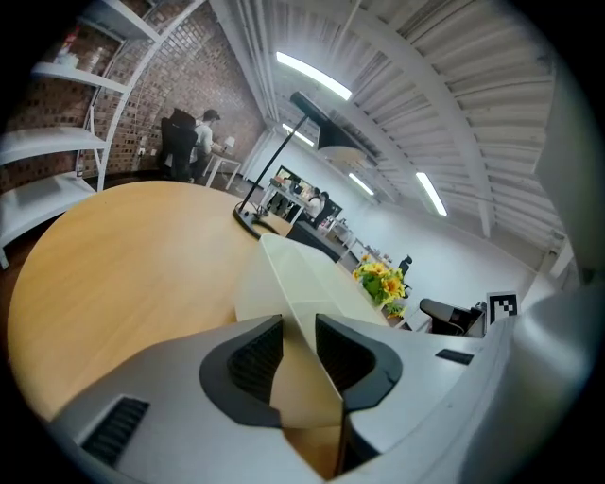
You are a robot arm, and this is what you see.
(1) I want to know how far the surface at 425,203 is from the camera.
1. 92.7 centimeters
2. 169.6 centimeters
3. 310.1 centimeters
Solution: 3
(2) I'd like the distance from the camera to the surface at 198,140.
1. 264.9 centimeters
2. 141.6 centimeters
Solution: 2
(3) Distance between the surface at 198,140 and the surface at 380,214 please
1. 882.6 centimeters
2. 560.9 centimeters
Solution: 2
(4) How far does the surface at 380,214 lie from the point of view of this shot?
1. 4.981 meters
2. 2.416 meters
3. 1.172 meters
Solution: 1
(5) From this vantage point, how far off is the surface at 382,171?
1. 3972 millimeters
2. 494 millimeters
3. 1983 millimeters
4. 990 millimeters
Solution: 1
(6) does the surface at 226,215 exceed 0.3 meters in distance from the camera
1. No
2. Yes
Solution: 2
